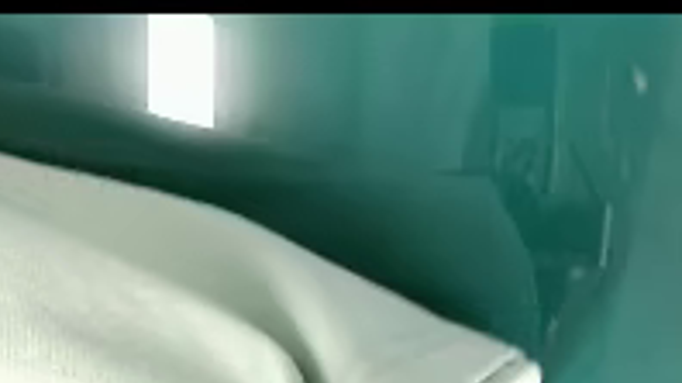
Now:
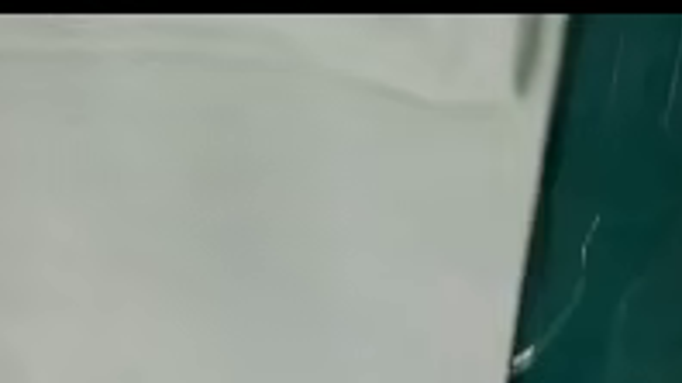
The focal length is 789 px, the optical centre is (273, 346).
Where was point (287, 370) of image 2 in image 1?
out of view
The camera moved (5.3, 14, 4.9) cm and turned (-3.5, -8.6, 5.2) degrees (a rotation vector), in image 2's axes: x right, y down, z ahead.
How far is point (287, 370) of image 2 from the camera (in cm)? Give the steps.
In image 1: out of view, so can't triangulate
Depth by eye ≈ 34.4 cm
